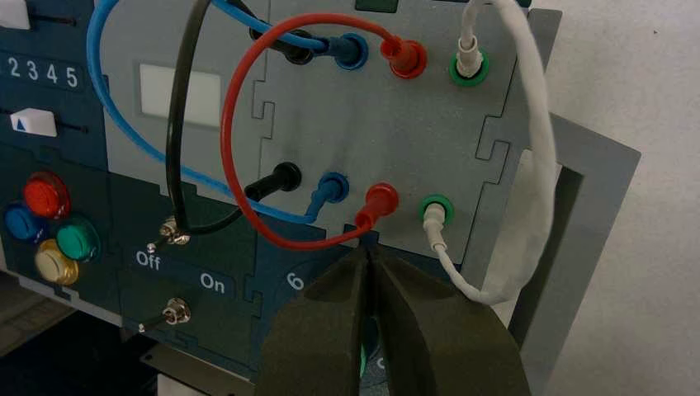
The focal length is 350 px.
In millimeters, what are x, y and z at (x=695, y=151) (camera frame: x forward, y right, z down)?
(184, 183, -23)

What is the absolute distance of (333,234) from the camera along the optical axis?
16.5cm

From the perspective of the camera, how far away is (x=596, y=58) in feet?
0.611

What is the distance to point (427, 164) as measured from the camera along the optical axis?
143 mm

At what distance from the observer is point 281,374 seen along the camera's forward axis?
0.069 metres

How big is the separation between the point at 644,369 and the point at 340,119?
248mm

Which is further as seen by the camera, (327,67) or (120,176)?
(120,176)

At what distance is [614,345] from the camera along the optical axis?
222 millimetres

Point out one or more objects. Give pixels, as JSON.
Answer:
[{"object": "knob", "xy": [362, 358]}]

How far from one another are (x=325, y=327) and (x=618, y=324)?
9.08 inches

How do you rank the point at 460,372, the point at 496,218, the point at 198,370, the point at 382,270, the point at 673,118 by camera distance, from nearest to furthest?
the point at 460,372 → the point at 382,270 → the point at 496,218 → the point at 673,118 → the point at 198,370

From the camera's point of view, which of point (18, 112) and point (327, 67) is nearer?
point (327, 67)

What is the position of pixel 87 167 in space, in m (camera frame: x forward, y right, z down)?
(0.206, -0.154, -0.017)

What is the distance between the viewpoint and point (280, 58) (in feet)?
0.495

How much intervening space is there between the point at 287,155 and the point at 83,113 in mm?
128

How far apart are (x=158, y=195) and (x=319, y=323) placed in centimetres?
15.5

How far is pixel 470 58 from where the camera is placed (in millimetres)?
109

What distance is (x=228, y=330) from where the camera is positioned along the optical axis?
8.02 inches
